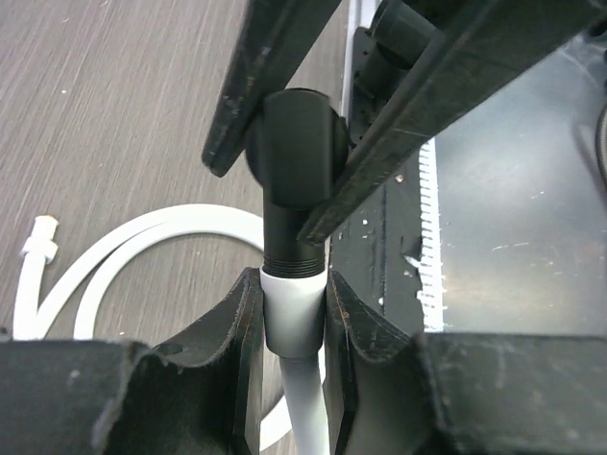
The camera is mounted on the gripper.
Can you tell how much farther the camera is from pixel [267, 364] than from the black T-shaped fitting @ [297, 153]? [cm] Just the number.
24.6

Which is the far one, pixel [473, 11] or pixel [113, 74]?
pixel [113, 74]

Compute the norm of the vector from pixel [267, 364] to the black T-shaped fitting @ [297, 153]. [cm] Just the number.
28.2

